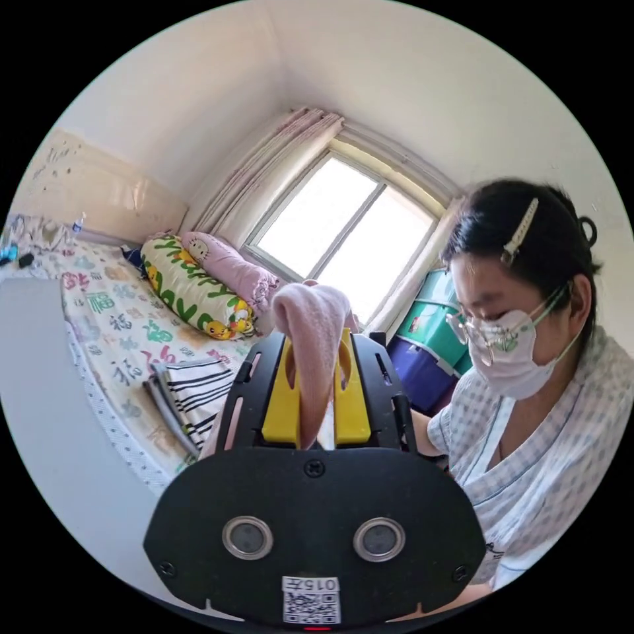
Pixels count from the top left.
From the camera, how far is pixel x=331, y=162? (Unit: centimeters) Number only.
156.6

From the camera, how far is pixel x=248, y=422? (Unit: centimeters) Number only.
6.4

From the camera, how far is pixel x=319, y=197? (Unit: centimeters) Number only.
161.5

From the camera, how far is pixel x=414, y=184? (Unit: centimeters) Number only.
144.2

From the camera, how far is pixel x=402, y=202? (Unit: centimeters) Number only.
160.1

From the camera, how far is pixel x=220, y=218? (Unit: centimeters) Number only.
133.3

